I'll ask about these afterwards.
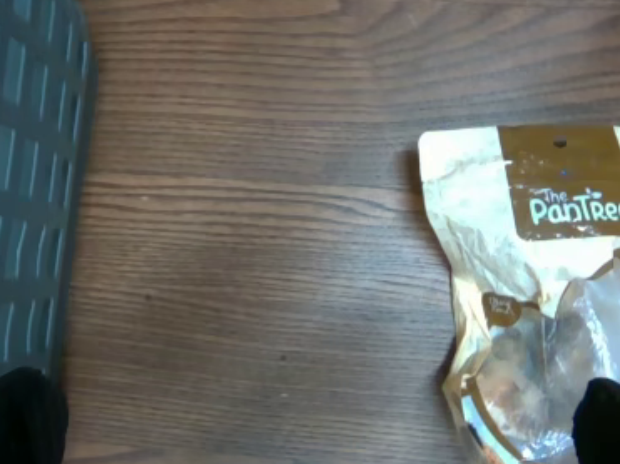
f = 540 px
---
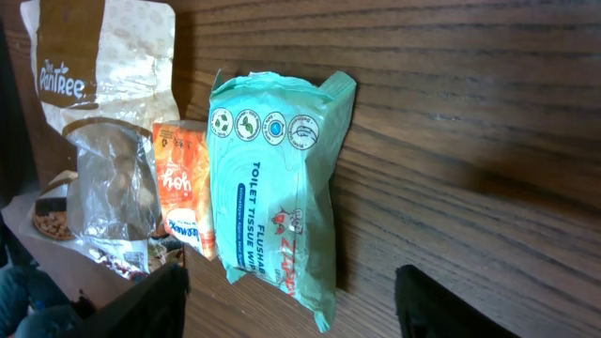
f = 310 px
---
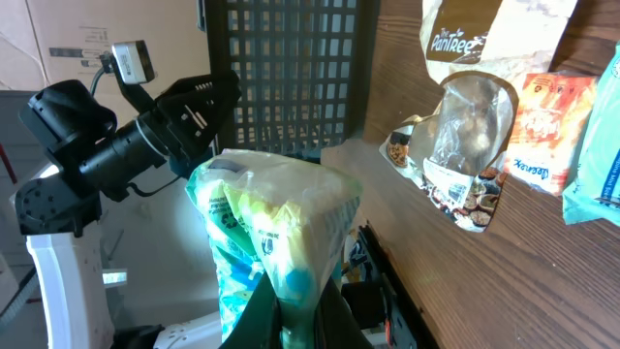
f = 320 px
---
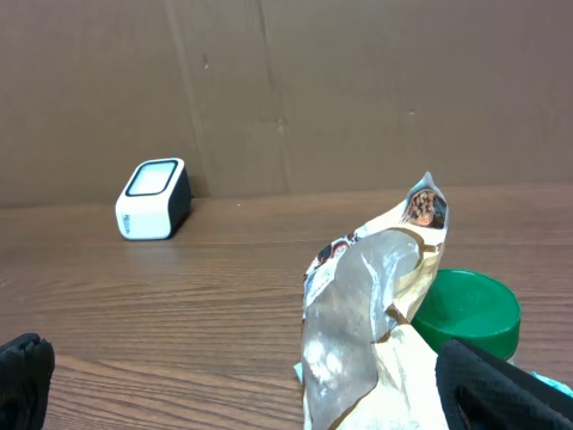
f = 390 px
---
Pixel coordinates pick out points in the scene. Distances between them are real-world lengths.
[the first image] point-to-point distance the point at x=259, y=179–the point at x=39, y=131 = 12.6 cm
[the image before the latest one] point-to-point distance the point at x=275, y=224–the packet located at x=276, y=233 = 0.2 cm
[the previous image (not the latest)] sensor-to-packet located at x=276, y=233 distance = 7.5 cm
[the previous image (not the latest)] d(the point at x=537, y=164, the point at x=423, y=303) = 27.0 cm
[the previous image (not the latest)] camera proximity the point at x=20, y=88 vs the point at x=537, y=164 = the point at x=537, y=164
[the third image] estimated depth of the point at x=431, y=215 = 39.4 cm
